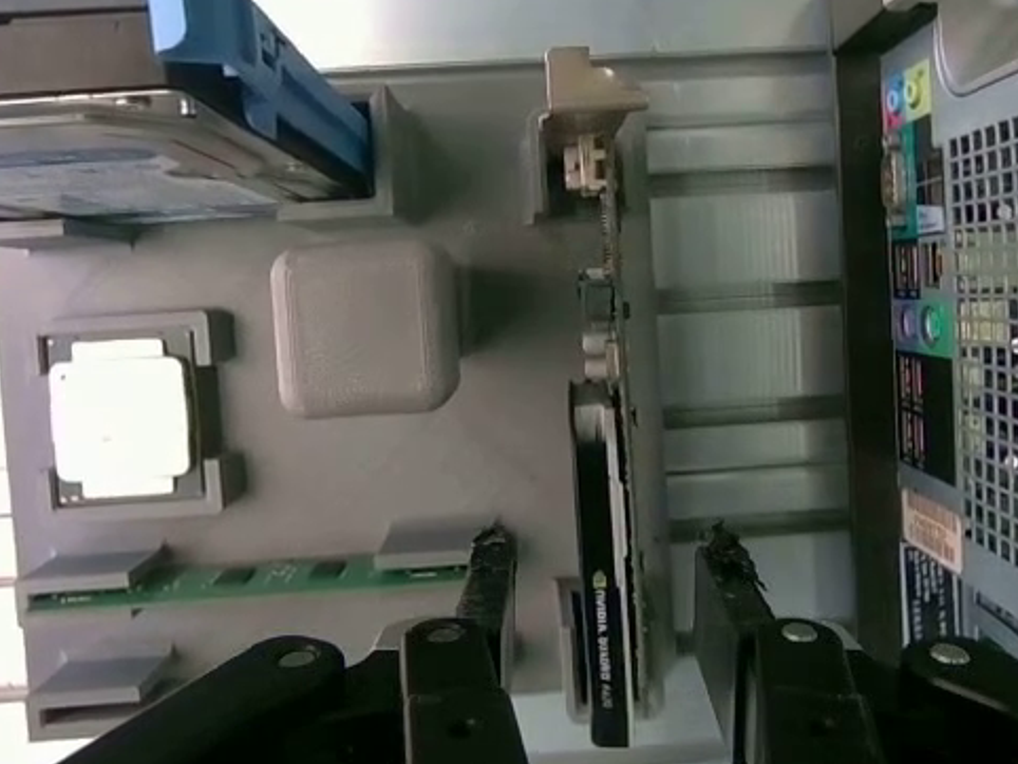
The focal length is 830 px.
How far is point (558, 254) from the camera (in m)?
0.279
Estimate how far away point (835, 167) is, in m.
0.271
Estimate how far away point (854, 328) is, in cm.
26.8
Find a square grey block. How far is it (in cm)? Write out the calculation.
Pixel: (368, 311)
Edge pixels: (274, 331), (456, 323)
Size in pixels = √((456 - 274)² + (331 - 323)²) = 182 px
True size ≈ 3.0 cm
Distance = focal length × true size / size in pixels = 830 × 3.0 / 182 = 13.7 cm
